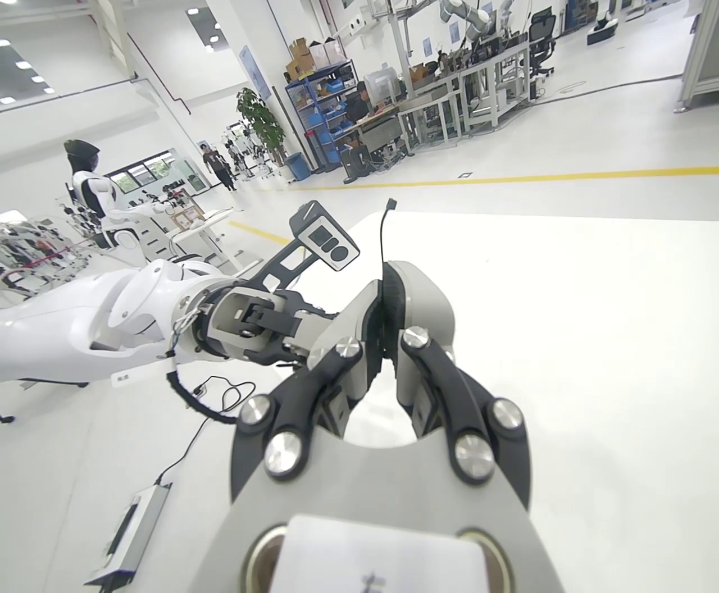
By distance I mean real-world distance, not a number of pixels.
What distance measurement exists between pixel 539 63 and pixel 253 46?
4160mm

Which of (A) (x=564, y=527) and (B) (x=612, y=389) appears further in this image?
(B) (x=612, y=389)

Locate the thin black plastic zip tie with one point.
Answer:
[381, 247]

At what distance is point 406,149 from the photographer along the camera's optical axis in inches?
153.07

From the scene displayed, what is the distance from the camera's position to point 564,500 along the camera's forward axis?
225mm

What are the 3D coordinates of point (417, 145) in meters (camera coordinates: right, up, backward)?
(0.579, 2.098, -3.948)

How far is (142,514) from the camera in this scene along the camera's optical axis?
0.996 metres

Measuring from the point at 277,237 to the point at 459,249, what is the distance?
2968mm

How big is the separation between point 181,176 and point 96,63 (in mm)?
2347

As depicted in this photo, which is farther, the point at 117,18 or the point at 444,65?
the point at 117,18

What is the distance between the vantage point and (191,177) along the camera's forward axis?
568.0cm

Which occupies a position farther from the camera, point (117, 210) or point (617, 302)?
point (117, 210)

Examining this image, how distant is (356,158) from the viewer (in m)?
3.788

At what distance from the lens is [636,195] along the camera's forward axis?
1509 millimetres

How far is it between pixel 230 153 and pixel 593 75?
21.753ft

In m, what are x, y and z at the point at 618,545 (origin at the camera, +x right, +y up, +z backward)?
(0.187, -0.211, -0.195)

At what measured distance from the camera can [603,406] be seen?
0.875ft

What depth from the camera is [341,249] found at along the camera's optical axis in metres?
0.258
